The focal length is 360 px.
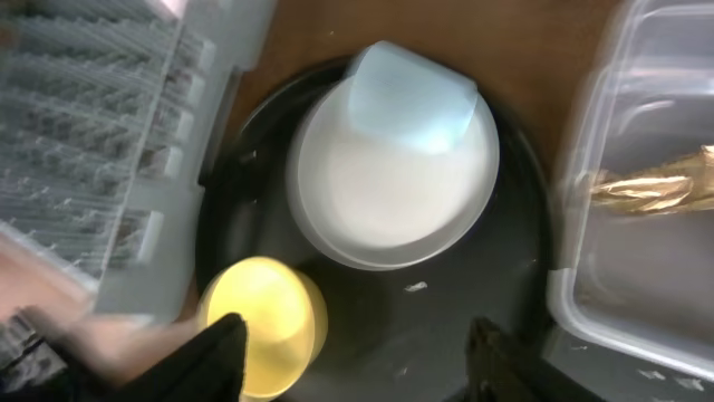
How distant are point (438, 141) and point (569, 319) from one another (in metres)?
0.18

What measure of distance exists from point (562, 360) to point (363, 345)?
15.9 cm

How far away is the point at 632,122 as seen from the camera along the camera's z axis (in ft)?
0.86

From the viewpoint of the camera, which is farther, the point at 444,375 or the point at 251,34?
the point at 251,34

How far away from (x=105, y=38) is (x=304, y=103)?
376mm

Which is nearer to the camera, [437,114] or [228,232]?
[437,114]

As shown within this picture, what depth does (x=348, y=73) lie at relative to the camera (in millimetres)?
370

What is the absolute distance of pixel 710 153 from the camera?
22.4cm

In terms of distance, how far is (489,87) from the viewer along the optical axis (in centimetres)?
31.9

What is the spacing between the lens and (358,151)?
35.7cm

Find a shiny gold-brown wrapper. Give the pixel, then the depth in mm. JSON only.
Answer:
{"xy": [658, 183], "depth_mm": 233}

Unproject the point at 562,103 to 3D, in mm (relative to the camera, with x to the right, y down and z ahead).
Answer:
(170, -79, 292)

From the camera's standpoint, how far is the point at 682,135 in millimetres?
250

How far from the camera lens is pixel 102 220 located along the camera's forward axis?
491 millimetres

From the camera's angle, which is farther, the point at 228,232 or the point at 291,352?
the point at 228,232

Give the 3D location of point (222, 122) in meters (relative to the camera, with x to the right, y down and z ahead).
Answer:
(-0.153, -0.091, 0.421)

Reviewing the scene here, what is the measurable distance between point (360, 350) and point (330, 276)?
7.2 centimetres

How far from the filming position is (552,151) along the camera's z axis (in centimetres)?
28.9
